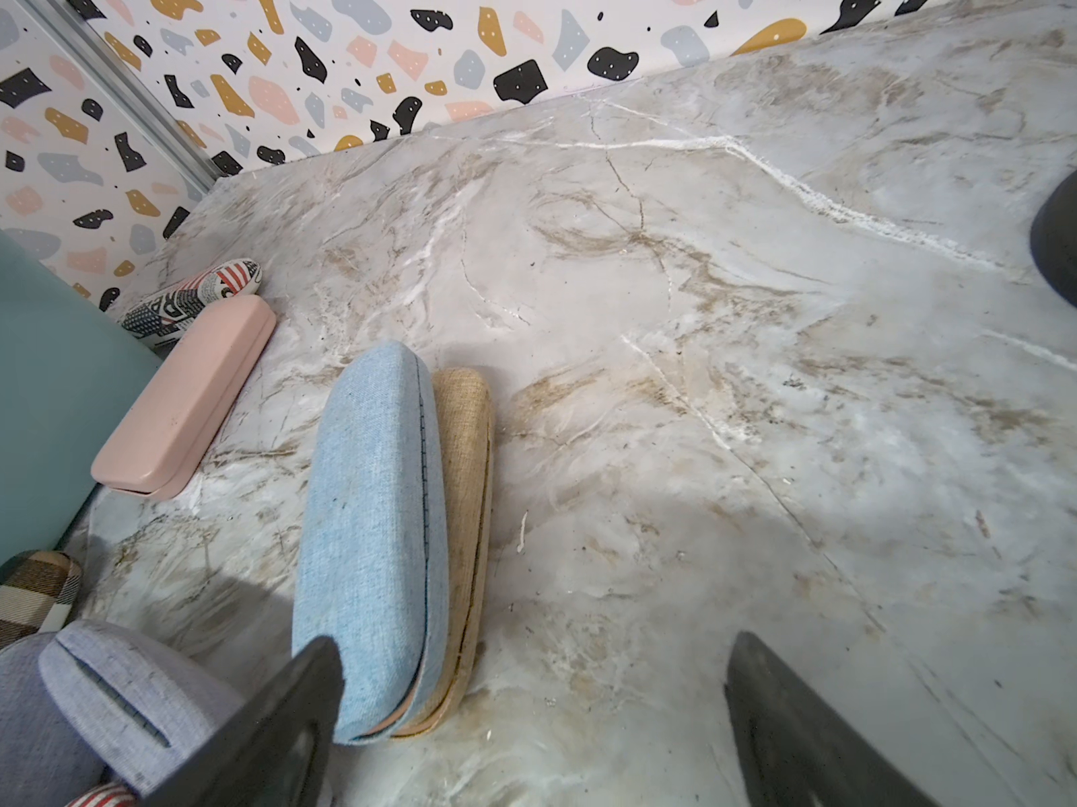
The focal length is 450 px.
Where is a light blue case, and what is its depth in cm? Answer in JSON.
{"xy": [373, 532], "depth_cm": 16.4}
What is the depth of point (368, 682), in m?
0.14
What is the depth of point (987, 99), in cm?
25.8
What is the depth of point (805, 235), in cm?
25.3
